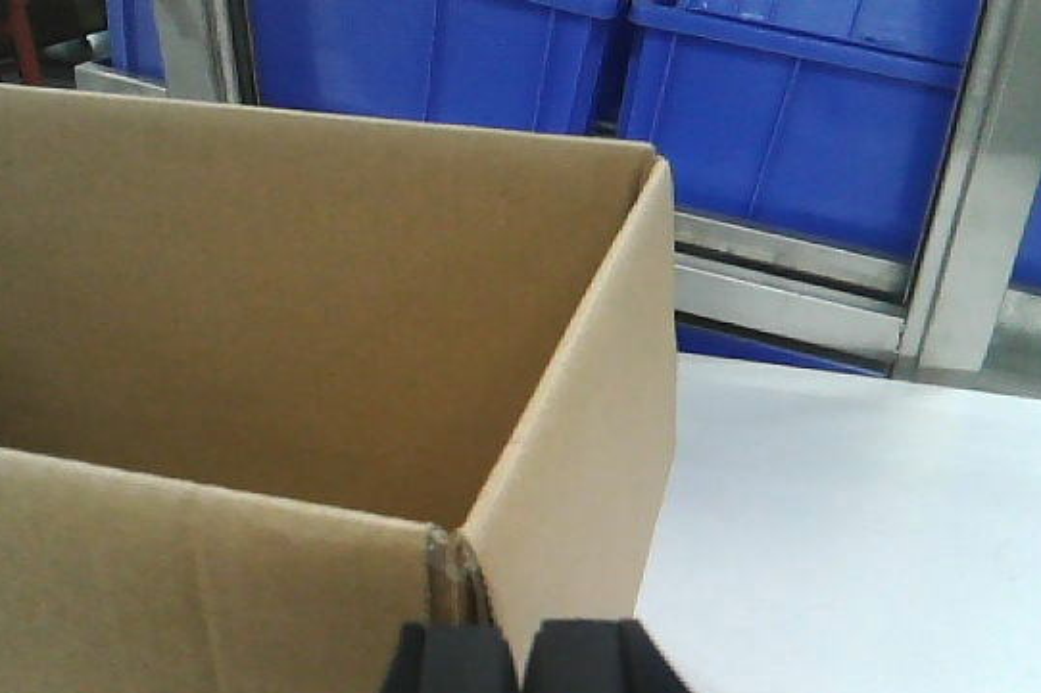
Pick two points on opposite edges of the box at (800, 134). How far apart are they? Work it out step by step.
True span ≈ 25.3 cm
Endpoints: (626, 97), (940, 164)
Span in pixels = √((940 - 626)² + (164 - 97)²) = 321 px
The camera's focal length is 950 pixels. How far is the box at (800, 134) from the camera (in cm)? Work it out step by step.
Distance = focal length × true span / span in pixels = 950 × 25.3 / 321 = 74.9 cm
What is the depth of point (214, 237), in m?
0.40
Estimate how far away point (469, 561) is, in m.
0.14
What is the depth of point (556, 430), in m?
0.19
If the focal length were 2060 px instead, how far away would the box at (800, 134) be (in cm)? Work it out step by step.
Distance = focal length × true span / span in pixels = 2060 × 25.3 / 321 = 162.4 cm
